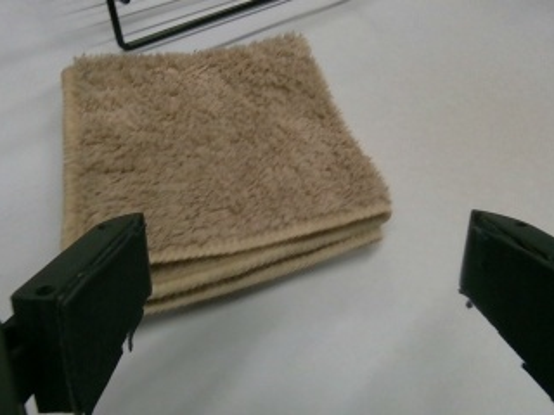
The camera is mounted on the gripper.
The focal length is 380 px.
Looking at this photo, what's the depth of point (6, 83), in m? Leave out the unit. 0.187
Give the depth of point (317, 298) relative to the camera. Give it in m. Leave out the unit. 0.151
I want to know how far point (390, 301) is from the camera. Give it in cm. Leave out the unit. 15.5
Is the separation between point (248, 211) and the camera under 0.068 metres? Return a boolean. False
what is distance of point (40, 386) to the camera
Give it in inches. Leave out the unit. 2.4
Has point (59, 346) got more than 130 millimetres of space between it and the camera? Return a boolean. False
